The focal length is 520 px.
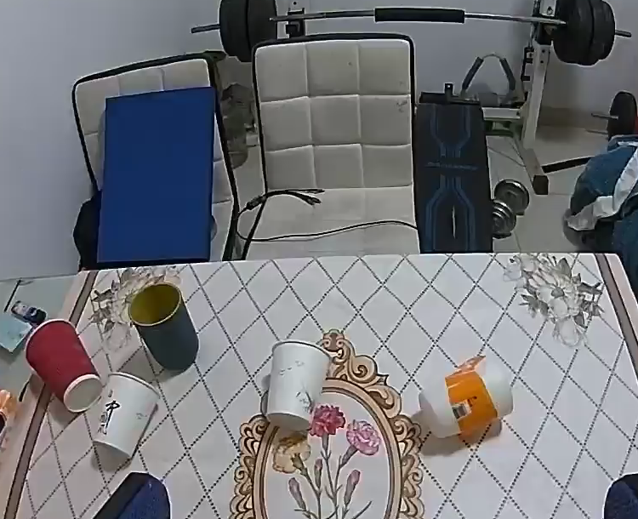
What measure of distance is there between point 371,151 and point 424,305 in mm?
748

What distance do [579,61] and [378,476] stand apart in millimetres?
1918

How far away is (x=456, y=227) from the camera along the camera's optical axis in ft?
5.52

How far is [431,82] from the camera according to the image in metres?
2.37

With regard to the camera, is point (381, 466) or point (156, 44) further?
point (156, 44)

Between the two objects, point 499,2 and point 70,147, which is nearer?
point 70,147

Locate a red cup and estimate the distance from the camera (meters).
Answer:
[61, 364], 0.622 meters

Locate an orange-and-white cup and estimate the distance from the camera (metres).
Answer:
(467, 400), 0.523 metres

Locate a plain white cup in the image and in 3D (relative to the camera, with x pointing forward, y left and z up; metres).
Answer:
(295,382), at (0.573, 0.027, -0.136)

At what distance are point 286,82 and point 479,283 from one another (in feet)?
2.61

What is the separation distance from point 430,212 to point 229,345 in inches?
46.76

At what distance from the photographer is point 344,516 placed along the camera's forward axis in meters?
0.51

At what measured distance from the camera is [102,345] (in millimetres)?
720

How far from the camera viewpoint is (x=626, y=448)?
1.678 ft

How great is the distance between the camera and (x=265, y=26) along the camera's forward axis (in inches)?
73.37

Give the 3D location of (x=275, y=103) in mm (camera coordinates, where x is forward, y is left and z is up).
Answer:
(1304, 118, 401)

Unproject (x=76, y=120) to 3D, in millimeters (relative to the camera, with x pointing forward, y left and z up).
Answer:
(1296, 667, 393)

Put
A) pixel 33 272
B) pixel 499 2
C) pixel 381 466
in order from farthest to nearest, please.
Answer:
pixel 499 2 > pixel 33 272 > pixel 381 466

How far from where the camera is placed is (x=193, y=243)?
123.0 centimetres

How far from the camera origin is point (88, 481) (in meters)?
0.56
